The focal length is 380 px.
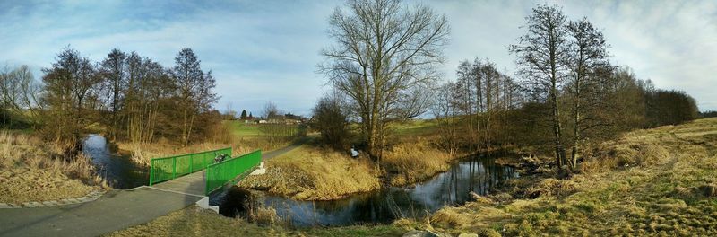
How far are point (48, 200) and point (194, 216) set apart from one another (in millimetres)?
3134

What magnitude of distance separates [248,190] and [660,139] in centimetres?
2455

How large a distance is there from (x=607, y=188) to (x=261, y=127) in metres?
30.9

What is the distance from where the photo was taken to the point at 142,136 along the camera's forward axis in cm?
3441

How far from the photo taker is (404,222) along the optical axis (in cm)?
895

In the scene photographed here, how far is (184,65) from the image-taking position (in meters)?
31.4

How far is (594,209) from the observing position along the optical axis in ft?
28.7

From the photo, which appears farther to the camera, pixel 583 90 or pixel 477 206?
pixel 583 90

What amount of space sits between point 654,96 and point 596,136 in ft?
138

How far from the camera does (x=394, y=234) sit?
770cm

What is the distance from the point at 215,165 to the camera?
12547mm

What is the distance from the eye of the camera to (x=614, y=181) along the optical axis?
12250 millimetres

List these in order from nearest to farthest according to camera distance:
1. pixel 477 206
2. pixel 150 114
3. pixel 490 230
pixel 490 230 → pixel 477 206 → pixel 150 114

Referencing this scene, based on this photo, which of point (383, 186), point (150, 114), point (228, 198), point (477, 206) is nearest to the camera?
point (477, 206)

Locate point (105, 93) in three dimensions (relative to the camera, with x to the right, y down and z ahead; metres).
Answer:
(-24.09, -2.35, 36.31)

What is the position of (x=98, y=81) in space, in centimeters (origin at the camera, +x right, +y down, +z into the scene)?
(-1997, -285, 2927)

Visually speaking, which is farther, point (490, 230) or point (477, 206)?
point (477, 206)

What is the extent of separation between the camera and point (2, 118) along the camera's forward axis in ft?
120

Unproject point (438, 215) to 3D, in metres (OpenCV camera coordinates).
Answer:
(1.96, 2.37, 9.30)

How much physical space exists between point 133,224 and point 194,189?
468 centimetres

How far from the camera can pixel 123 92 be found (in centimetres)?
3625

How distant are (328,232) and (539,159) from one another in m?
24.0

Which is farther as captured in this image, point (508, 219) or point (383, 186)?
point (383, 186)
